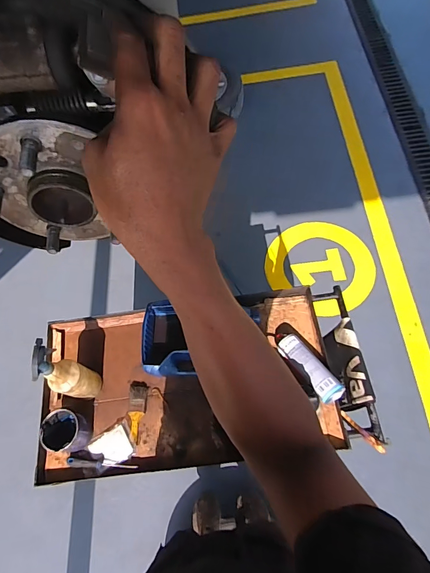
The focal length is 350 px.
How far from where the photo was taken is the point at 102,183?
234 mm

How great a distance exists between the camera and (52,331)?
1.04 meters

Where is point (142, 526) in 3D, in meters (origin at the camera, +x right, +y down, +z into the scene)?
(-0.332, 1.090, 1.529)

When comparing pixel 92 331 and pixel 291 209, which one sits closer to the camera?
pixel 92 331

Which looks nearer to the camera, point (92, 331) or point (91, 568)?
point (92, 331)

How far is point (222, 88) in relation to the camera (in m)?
2.40

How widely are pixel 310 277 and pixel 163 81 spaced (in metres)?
1.82

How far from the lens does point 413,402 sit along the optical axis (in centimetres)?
169.8

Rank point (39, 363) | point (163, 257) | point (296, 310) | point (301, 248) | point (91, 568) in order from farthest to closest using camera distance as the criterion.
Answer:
point (301, 248) > point (91, 568) > point (296, 310) > point (39, 363) > point (163, 257)

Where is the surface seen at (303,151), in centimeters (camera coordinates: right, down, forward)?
(57.0, -87.1, 234.0)

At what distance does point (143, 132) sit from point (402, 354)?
1.91 metres

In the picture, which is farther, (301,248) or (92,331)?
(301,248)

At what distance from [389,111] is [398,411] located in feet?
6.42

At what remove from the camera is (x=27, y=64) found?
9.71 inches

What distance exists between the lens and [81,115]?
292 millimetres

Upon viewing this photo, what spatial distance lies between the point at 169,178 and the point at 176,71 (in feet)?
0.22

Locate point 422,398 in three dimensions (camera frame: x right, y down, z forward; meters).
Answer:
(0.991, 0.539, 1.685)

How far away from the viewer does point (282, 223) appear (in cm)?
210.8

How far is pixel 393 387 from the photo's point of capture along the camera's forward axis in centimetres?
178.9

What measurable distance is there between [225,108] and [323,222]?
0.99 meters

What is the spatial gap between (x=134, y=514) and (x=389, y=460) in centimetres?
130.1

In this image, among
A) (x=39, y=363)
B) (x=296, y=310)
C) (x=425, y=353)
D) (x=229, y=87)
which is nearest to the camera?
(x=39, y=363)

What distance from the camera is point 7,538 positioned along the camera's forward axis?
5.092 feet
